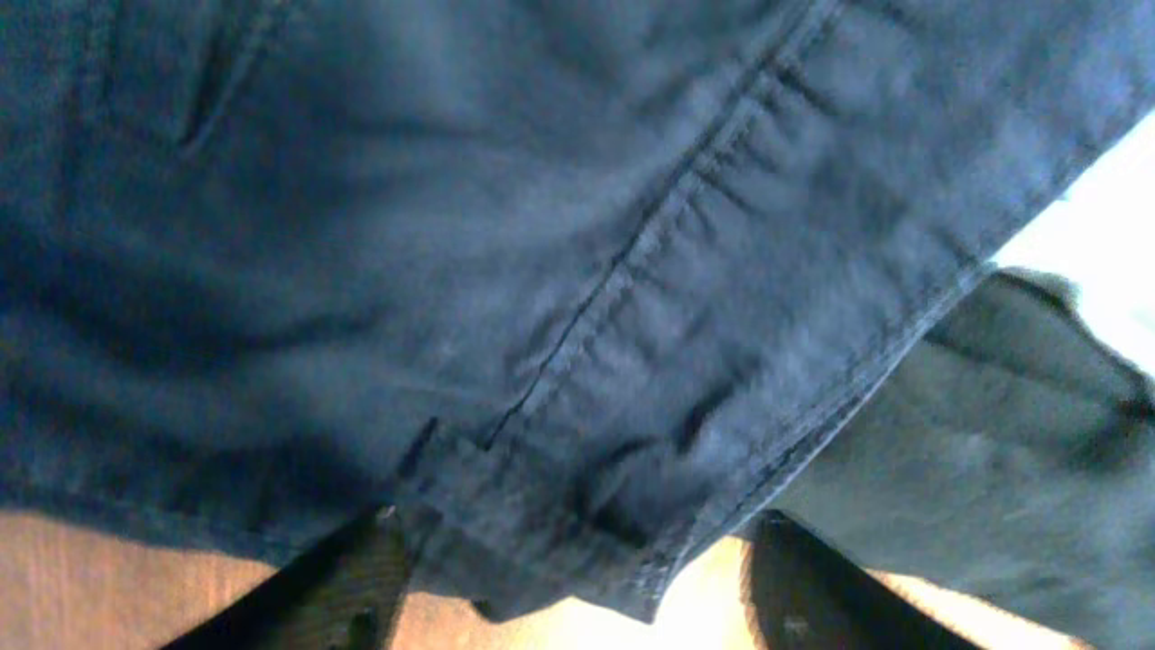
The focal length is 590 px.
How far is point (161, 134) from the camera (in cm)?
8.4
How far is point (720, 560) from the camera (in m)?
0.146
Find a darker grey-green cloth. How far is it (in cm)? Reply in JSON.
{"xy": [1011, 416], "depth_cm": 10.5}
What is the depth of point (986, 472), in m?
0.103
